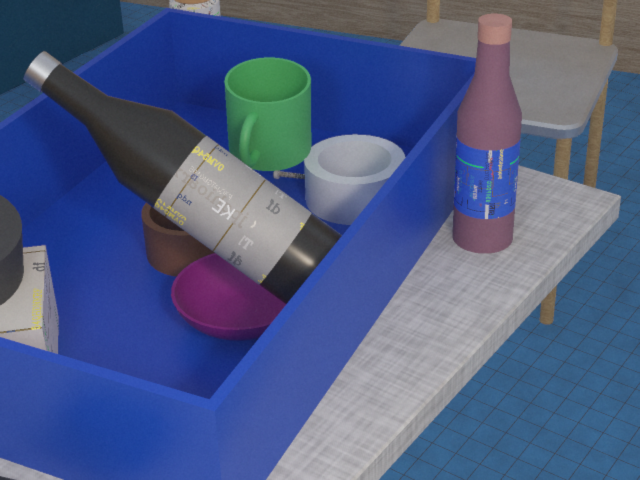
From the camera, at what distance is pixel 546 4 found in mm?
3418

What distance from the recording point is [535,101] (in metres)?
2.279

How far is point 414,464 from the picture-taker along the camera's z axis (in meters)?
2.114

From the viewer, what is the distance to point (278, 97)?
1.249 meters

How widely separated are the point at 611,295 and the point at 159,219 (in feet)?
5.129

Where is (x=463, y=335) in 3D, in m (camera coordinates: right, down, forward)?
(0.127, 0.085, 1.053)

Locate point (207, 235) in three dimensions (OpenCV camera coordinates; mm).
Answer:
(-93, -4, 985)

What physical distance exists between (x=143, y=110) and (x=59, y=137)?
283 millimetres

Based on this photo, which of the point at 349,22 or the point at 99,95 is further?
the point at 349,22

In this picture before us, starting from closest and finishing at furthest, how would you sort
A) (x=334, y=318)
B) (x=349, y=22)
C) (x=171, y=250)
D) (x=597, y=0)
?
(x=334, y=318) < (x=171, y=250) < (x=597, y=0) < (x=349, y=22)

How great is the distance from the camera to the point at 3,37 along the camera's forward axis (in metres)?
3.353

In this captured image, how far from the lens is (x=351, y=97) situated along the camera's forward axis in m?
1.337

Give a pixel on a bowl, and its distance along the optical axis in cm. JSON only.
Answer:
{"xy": [223, 300], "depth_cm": 109.5}

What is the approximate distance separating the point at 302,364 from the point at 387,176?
31.7cm

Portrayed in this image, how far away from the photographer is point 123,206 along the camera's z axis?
124.6 centimetres

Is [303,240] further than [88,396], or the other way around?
[303,240]

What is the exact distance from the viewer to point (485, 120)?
1.084 meters

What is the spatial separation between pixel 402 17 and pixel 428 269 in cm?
257.9
